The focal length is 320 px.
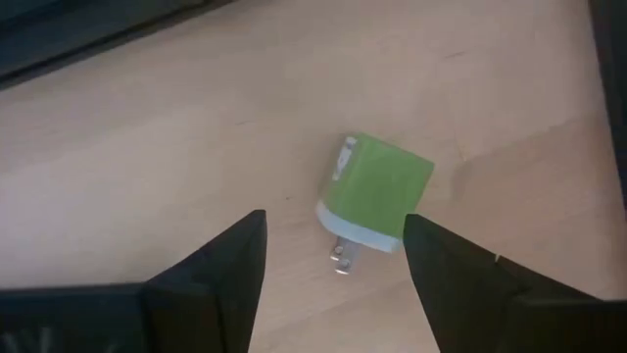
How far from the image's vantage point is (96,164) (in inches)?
5.43

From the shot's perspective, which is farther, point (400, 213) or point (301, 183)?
point (301, 183)

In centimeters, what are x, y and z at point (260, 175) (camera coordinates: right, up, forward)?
(-2.4, 0.1, 14.5)

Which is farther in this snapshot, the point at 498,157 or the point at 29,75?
the point at 498,157

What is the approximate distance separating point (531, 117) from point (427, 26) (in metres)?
0.066

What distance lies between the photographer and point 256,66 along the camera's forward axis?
135 mm

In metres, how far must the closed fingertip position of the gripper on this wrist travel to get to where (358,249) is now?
0.051

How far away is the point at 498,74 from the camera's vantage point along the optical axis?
0.143 m

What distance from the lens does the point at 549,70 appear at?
0.145 meters

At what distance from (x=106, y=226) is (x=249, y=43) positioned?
104 millimetres

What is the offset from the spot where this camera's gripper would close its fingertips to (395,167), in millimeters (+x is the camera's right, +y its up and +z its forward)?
(20, 22, 9)

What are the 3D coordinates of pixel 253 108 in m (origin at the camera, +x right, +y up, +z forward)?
(-0.026, 0.030, 0.139)

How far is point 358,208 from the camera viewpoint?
0.118 meters

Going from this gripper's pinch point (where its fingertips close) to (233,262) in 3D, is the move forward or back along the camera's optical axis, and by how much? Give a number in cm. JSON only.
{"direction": "back", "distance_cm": 4.4}

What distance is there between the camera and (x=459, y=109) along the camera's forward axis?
0.145m

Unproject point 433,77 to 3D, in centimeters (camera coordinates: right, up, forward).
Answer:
(5.4, 4.4, 14.2)

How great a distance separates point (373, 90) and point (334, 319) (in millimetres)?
114

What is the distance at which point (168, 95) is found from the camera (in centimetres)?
13.5

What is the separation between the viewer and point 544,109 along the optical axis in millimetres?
148

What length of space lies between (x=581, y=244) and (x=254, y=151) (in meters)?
0.174

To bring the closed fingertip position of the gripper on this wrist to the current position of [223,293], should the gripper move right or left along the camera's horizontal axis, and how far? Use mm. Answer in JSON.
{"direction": "left", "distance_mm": 27}

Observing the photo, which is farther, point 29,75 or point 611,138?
point 611,138

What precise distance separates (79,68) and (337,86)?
0.107m

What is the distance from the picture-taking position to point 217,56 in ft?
0.437

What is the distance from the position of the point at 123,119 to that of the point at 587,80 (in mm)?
210
